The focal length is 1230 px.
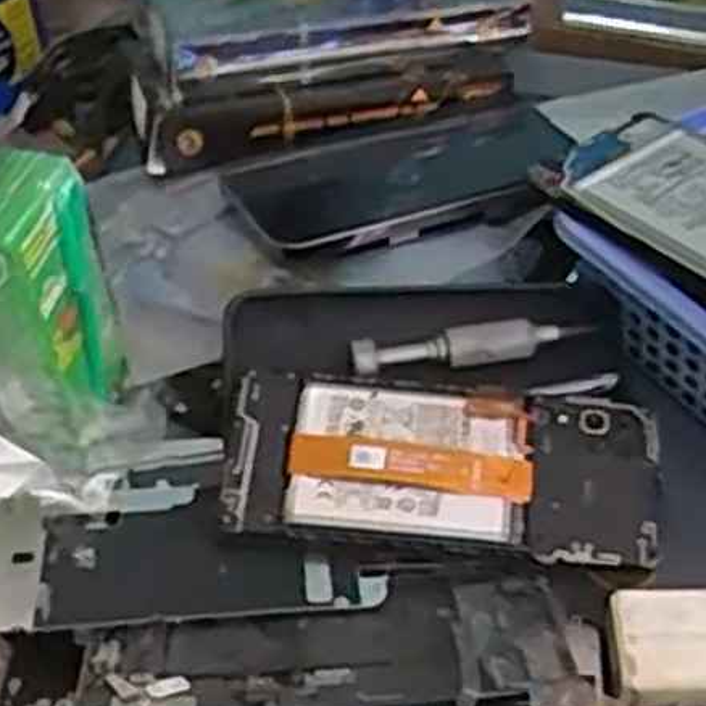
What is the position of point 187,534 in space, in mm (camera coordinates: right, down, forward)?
(-59, 65, 440)

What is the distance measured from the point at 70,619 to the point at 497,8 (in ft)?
1.153

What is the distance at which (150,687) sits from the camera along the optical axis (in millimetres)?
386

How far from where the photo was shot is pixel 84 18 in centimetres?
216.1

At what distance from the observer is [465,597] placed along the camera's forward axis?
0.423m

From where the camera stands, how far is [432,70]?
0.606m

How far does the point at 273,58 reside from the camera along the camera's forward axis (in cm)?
57.1

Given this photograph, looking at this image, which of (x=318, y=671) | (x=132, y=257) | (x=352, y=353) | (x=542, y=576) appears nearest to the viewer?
(x=318, y=671)

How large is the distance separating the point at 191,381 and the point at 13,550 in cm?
10.9

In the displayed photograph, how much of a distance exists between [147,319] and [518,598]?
0.202 m

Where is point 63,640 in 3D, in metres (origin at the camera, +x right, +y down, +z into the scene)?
(-0.098, 0.098, 0.420)

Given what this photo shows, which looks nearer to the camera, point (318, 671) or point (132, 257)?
point (318, 671)

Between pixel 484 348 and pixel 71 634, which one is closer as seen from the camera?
pixel 71 634

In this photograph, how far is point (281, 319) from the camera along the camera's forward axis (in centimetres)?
49.5

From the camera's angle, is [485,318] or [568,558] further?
[485,318]

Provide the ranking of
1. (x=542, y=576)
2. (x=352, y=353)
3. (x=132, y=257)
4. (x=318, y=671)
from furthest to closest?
1. (x=132, y=257)
2. (x=352, y=353)
3. (x=542, y=576)
4. (x=318, y=671)

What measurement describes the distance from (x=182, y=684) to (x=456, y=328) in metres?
0.177

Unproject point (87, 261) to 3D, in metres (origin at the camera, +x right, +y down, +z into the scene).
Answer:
(-0.097, -0.033, 0.459)

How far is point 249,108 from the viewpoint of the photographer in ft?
1.931

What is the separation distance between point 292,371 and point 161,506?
0.071 meters

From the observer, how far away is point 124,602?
41.4 centimetres

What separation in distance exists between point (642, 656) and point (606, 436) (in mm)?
90

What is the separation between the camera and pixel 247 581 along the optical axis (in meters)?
0.430
